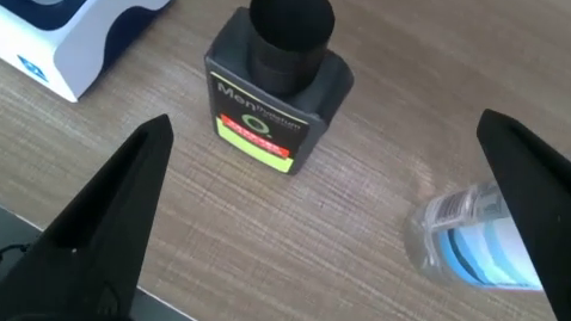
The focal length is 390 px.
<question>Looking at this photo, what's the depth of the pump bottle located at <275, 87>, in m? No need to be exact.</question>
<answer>about 0.16 m</answer>
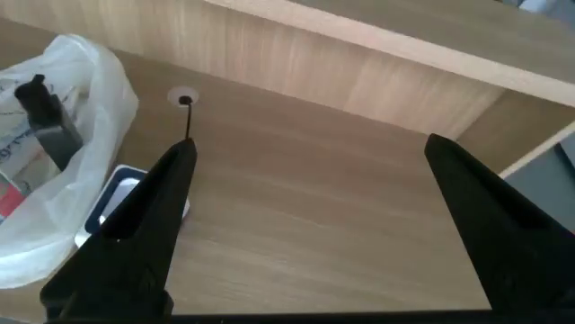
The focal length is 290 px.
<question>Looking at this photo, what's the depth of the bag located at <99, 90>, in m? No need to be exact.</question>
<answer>about 0.42 m</answer>
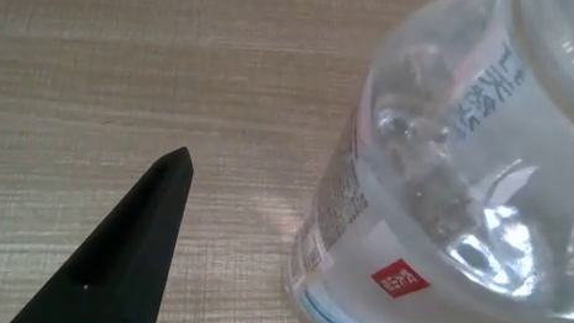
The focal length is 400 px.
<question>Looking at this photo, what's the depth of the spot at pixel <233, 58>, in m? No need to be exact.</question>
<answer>about 0.25 m</answer>
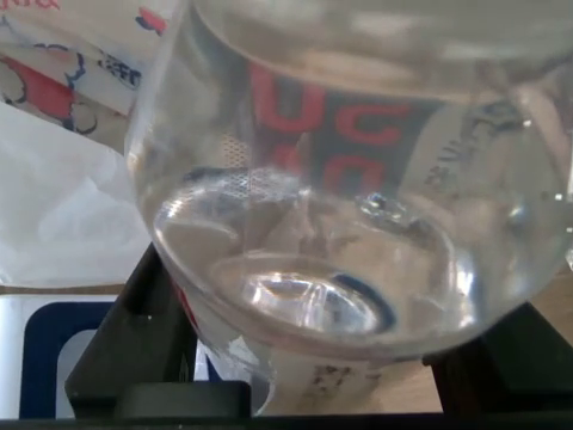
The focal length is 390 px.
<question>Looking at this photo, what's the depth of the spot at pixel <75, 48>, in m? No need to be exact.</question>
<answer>about 0.25 m</answer>
